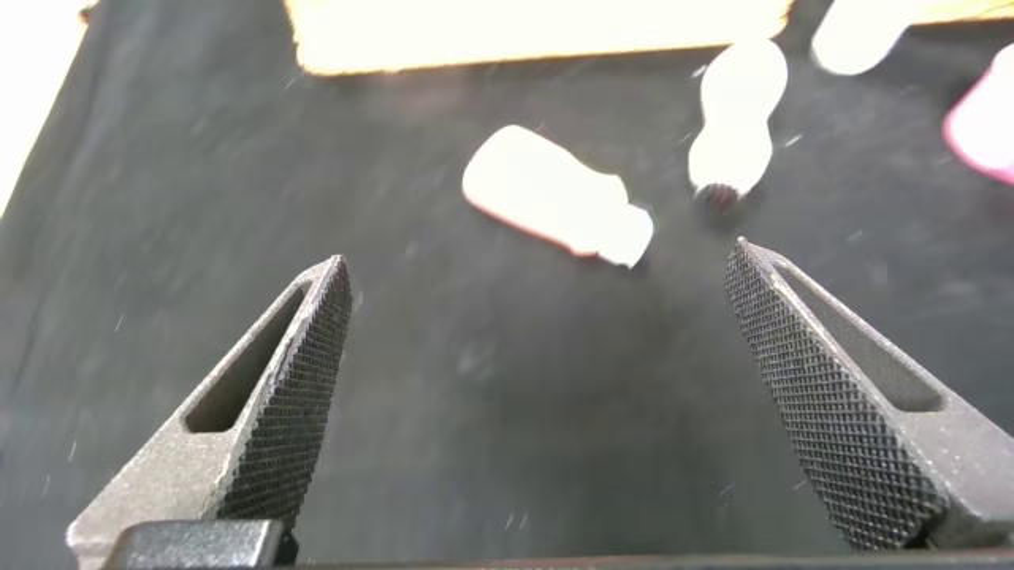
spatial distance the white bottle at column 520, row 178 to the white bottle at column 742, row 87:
17 centimeters
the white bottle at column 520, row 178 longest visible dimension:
12 centimeters
